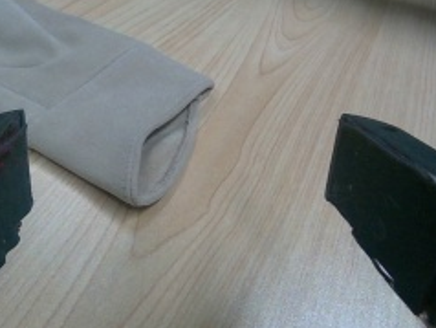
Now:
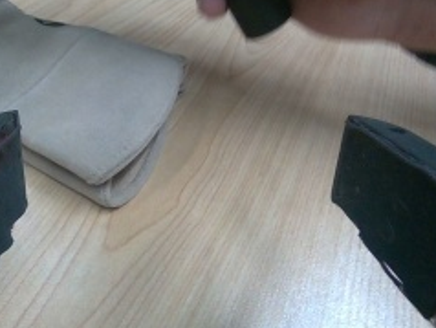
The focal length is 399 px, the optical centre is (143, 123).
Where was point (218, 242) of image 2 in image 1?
[253, 253]
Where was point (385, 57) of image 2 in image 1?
[423, 59]
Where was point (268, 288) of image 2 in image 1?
[308, 306]
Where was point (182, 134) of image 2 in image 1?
[211, 134]
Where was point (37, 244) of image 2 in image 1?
[60, 248]
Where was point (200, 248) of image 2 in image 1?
[234, 259]
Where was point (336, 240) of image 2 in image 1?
hidden
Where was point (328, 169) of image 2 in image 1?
hidden
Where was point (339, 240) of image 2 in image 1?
hidden
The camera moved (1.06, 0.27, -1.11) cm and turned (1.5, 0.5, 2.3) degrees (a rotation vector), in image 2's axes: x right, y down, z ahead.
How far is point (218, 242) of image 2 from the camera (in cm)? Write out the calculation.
In image 1: (253, 253)
Lens distortion: small
Corrected for the turn = (253, 253) rotated by (-1.5, -0.5, -2.3) degrees = (256, 260)
Shift in x = 256 - 218 = 38 px
Pixels from centre = 256 - 143 = 113 px
Depth = (focal length * move right - pixels from centre * move ahead) / shift = (399 * 1.06 - 113 * (-1.11)) / 38 = (422.94 - (-125.43)) / 38 = 548.37 / 38 = 14.4 cm
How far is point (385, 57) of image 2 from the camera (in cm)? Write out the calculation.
In image 1: (423, 59)
Lens distortion: small
Corrected for the turn = (423, 59) rotated by (-1.5, -0.5, -2.3) degrees = (414, 59)
Shift in x = 414 - 385 = 29 px
Pixels from centre = 414 - 143 = 271 px
Depth = (focal length * move right - pixels from centre * move ahead) / shift = (399 * 1.06 - 271 * (-1.11)) / 29 = (422.94 - (-300.81)) / 29 = 723.75 / 29 = 25.0 cm
